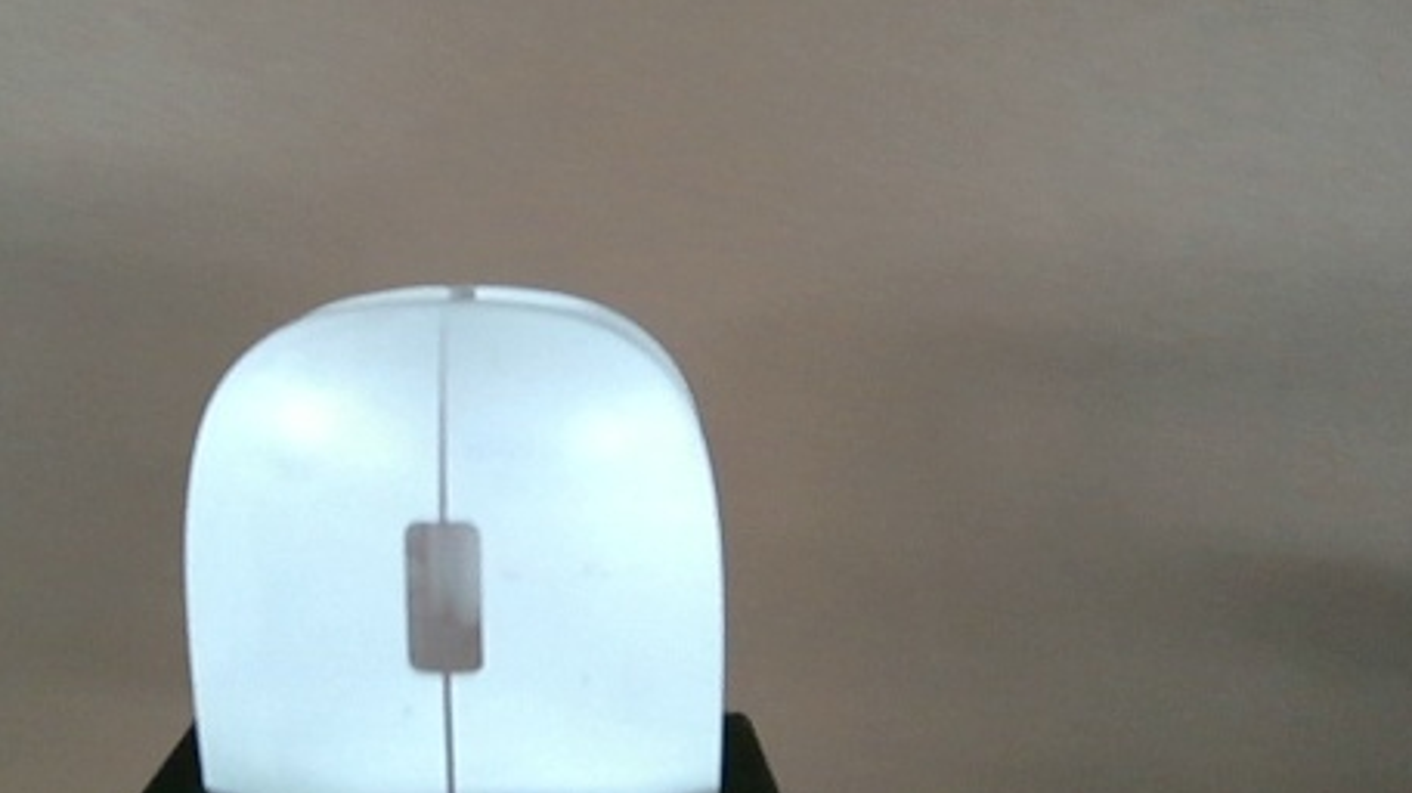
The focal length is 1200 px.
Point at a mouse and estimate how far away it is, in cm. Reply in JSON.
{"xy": [453, 556], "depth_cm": 12.1}
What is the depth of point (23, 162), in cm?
31.3
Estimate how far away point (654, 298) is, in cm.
30.2
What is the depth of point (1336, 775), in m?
0.30
